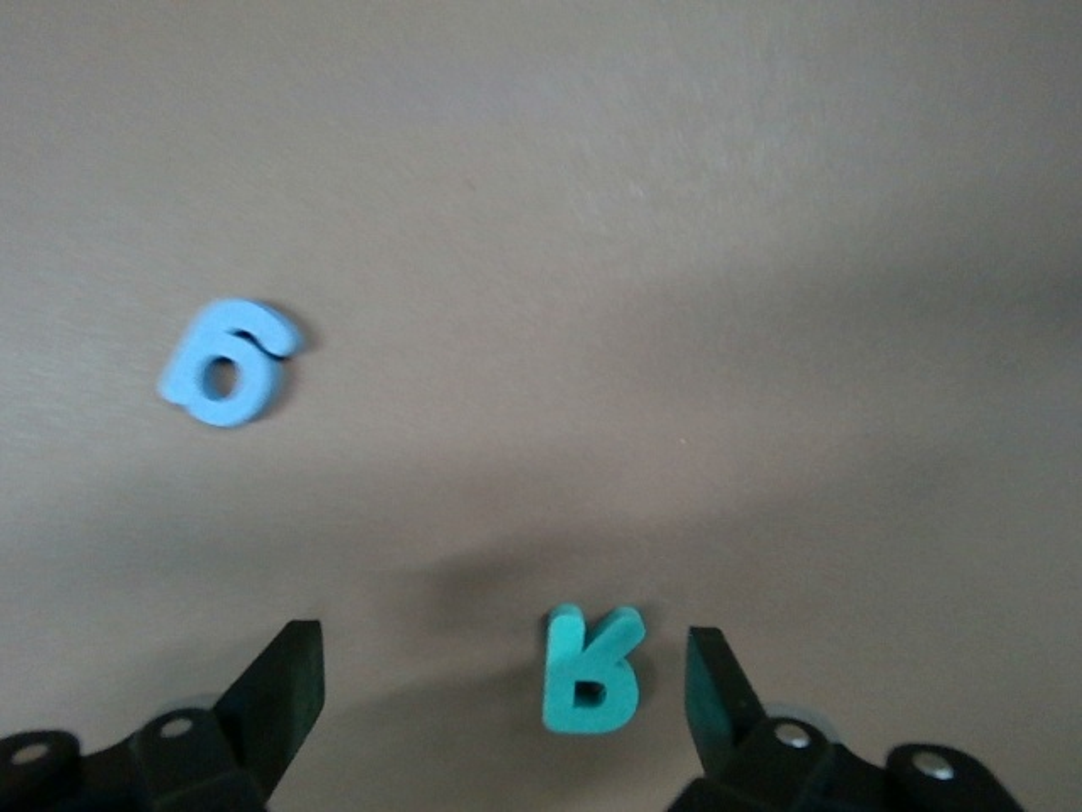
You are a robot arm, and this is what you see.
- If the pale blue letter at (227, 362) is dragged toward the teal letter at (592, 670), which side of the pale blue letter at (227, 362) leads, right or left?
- Right
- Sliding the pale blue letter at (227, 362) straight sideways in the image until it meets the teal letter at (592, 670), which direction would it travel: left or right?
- Right
